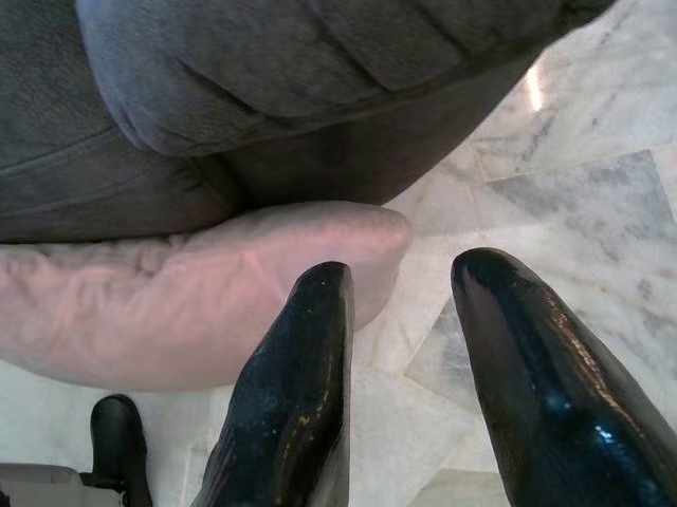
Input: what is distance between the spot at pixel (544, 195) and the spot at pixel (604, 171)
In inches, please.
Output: approx. 4.5 in
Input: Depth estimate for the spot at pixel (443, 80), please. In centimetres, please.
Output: approx. 18.4 cm
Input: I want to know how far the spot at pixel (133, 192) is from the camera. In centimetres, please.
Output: approx. 31.0 cm
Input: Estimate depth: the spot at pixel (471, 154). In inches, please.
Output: approx. 28.1 in
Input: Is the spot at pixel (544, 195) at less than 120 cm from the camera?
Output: yes
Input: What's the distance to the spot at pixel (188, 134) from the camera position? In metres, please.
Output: approx. 0.207 m
